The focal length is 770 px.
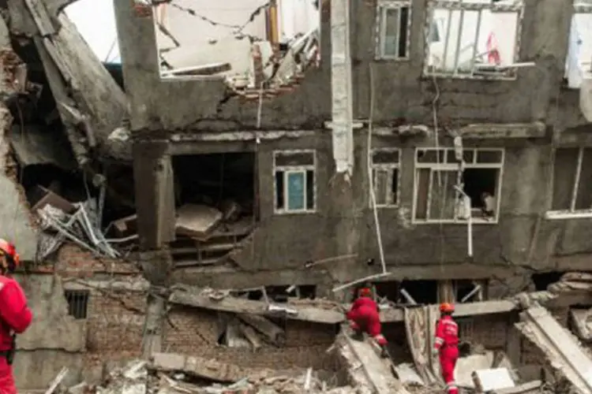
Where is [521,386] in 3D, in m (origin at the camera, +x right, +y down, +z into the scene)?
(4.00, 3.37, 13.65)

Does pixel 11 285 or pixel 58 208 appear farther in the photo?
pixel 58 208

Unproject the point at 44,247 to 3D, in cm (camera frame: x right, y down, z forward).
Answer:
(-444, 88, 1357)

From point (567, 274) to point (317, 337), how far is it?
510 cm

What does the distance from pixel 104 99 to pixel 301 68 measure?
4.05 meters

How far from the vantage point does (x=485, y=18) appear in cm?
1364

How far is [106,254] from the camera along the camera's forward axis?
1405 cm

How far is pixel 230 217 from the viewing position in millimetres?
14781

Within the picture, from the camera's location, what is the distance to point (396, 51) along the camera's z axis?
13234 mm

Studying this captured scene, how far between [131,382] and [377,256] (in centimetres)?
505

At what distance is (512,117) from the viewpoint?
1377 cm

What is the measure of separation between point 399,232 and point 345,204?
1.23 meters

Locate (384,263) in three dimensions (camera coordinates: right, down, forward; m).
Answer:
(1.69, 1.27, 14.65)

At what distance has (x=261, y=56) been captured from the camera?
14.7 metres

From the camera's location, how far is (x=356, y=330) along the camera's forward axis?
13.7m

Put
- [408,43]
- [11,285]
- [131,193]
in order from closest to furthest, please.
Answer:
1. [11,285]
2. [408,43]
3. [131,193]

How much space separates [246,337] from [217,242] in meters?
1.91

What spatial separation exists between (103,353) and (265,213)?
3.92 meters

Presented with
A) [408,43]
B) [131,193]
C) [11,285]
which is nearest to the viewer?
[11,285]

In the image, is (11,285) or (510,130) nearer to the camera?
(11,285)

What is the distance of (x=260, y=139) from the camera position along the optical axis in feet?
44.2

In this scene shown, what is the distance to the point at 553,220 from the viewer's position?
1467 cm

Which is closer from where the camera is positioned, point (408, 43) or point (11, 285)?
point (11, 285)
